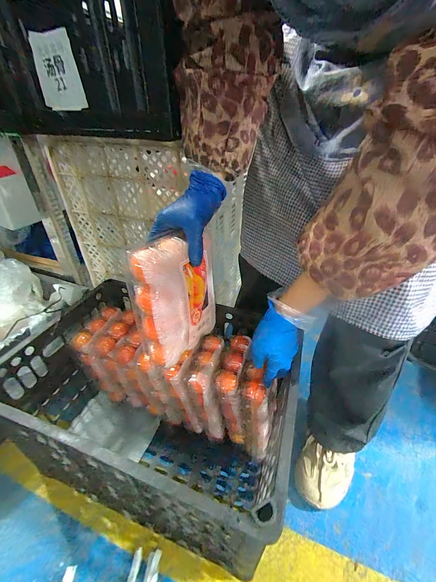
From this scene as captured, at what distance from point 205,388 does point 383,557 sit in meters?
0.428

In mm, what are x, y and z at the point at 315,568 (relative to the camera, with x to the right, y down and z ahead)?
(164, 467, 416)

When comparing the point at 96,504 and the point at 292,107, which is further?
the point at 96,504

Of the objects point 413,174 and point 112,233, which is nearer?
point 413,174

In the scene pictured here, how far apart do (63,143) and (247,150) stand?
43.9 cm

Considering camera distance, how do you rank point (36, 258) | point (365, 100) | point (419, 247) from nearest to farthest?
point (419, 247), point (365, 100), point (36, 258)

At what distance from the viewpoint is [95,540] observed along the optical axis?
0.431 metres

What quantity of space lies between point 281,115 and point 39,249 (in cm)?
80.3

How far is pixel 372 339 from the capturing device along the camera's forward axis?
368mm

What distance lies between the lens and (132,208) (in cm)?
56.5

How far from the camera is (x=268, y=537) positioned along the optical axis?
24.5 cm

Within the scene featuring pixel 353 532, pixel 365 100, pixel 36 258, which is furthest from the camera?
pixel 36 258

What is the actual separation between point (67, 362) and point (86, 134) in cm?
47.3

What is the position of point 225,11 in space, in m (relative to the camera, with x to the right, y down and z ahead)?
(0.008, -0.290, 0.257)

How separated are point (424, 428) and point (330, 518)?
0.352 meters

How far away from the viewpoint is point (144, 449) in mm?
539

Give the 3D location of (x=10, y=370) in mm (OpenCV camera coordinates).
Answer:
(-346, 133, 413)

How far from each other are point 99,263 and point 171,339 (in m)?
0.475

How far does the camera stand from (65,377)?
531mm

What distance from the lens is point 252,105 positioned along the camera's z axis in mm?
309

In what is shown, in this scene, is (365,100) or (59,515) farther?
(59,515)

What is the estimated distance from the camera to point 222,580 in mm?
403

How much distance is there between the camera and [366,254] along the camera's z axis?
0.240m
